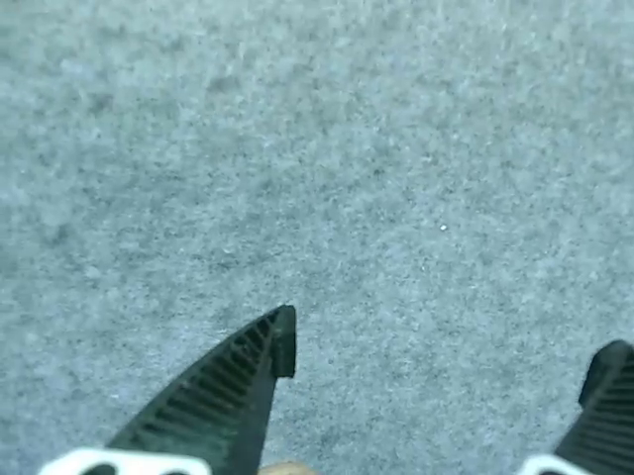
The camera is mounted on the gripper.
Question: Using depth, how far is pixel (x=168, y=259) from pixel (x=108, y=290)?
[A] 10.5cm
[B] 21.8cm
[C] 5.1cm
[D] 2.5cm
Answer: D

Question: What distance separates pixel (x=90, y=145) from the camera?
[A] 10.5cm
[B] 15.9cm
Answer: B

Question: How far does the camera sit from pixel (x=285, y=80)?
[A] 16.2cm
[B] 9.0cm
Answer: A

Question: Distance from pixel (x=90, y=145) to pixel (x=46, y=301)?
[A] 2.7cm
[B] 5.9cm
Answer: B

Question: Need depth of pixel (x=46, y=301) from the camera.
[A] 2.9cm
[B] 9.2cm
[C] 16.4cm
[D] 5.2cm
Answer: C

